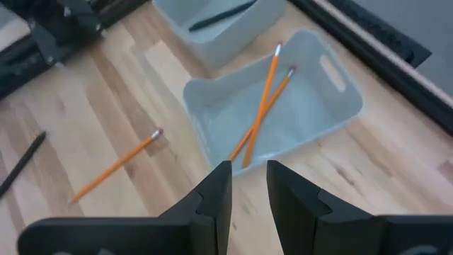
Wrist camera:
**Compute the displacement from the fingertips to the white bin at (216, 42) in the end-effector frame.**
1.1 inches to the left, 2.2 inches up, 10.1 inches forward

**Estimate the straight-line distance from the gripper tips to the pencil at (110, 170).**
roughly 12.8 inches

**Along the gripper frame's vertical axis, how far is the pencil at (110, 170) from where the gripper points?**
5.3 inches down

